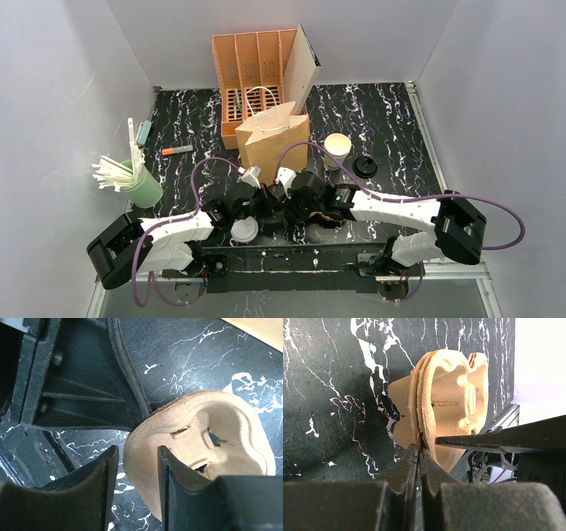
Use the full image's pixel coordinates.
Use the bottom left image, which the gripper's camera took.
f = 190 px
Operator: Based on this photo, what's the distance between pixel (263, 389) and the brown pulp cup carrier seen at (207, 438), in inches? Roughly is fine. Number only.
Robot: 3
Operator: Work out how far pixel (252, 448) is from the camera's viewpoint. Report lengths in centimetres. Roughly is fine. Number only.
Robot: 14
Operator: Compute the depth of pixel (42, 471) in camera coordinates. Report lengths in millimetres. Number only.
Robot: 241
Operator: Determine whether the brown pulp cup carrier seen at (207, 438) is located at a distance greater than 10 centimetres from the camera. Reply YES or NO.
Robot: YES
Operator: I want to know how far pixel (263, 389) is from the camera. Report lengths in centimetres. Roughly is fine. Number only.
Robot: 20
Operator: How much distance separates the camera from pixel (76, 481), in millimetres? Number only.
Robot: 79
